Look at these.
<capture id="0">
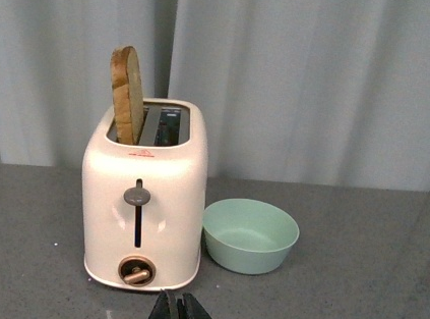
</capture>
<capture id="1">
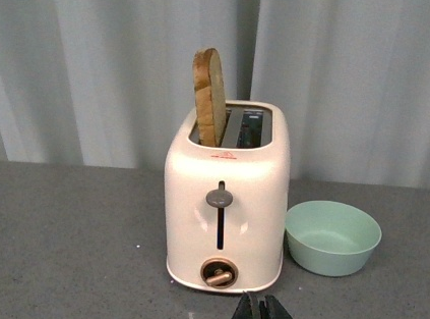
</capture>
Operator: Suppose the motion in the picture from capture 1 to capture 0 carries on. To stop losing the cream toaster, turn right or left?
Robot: Left.
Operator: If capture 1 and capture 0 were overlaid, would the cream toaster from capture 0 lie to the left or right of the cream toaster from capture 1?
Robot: Left.
